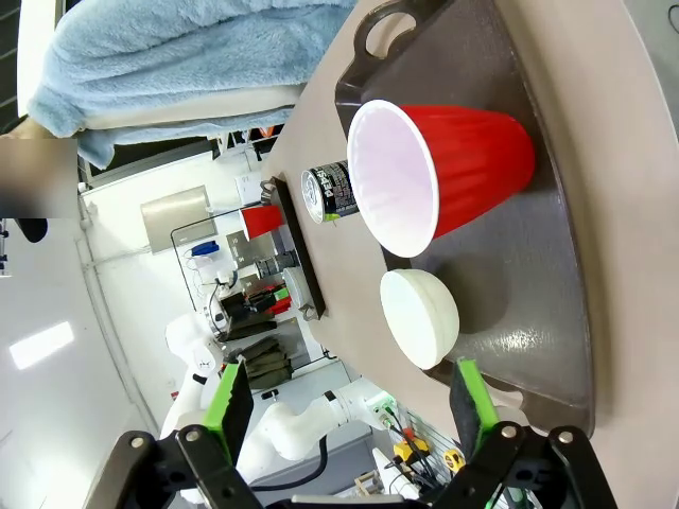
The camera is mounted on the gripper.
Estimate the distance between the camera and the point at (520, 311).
30.6 cm.
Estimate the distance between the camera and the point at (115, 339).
386.4 cm.
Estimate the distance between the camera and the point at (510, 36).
21.8 cm.
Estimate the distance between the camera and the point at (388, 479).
128.4 cm.
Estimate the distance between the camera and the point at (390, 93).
38.2 cm.
